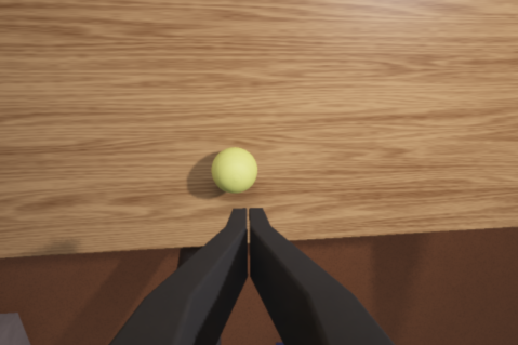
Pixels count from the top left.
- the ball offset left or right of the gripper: 0.011m left
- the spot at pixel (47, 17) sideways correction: 0.147m left
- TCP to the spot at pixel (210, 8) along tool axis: 0.121m
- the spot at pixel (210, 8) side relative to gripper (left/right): left
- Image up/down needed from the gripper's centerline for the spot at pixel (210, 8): up
